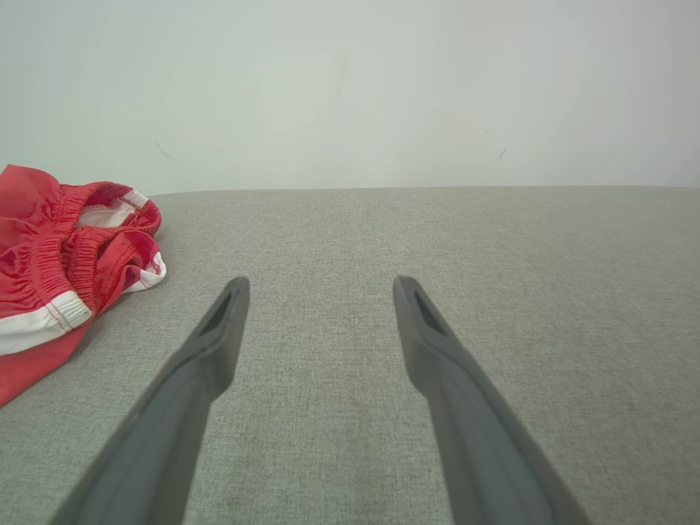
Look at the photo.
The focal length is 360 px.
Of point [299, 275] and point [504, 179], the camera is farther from point [504, 179].
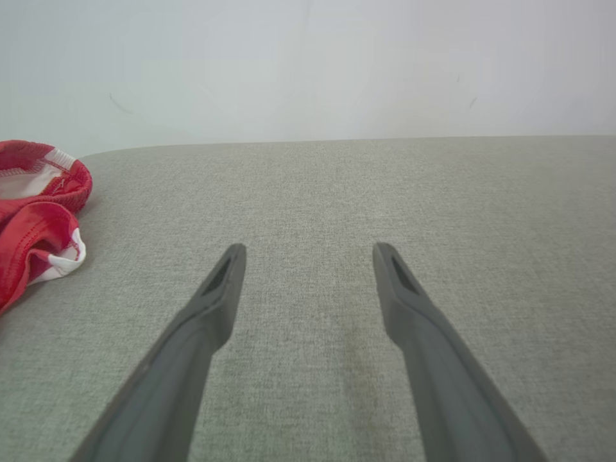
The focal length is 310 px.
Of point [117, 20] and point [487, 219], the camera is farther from point [117, 20].
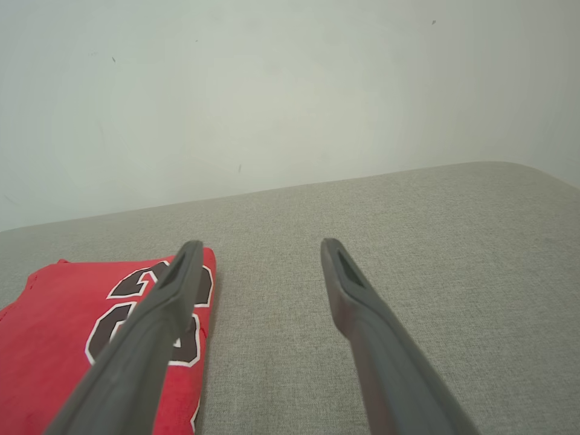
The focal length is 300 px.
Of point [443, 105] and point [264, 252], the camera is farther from point [443, 105].
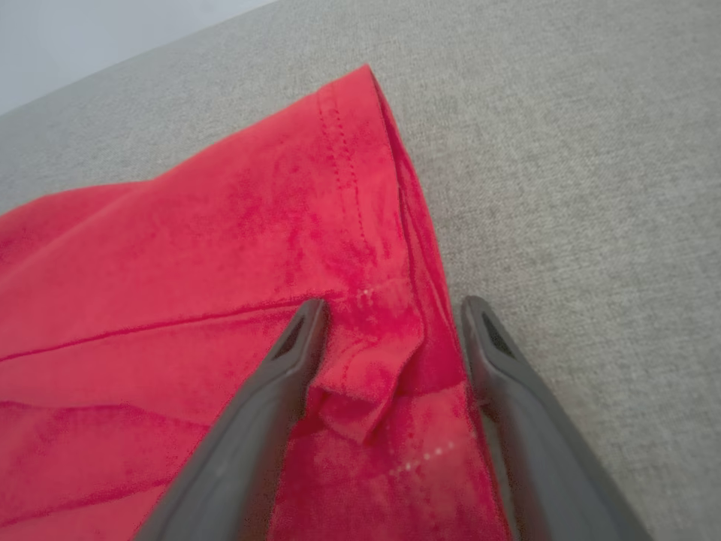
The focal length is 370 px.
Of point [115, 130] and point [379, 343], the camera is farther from point [115, 130].
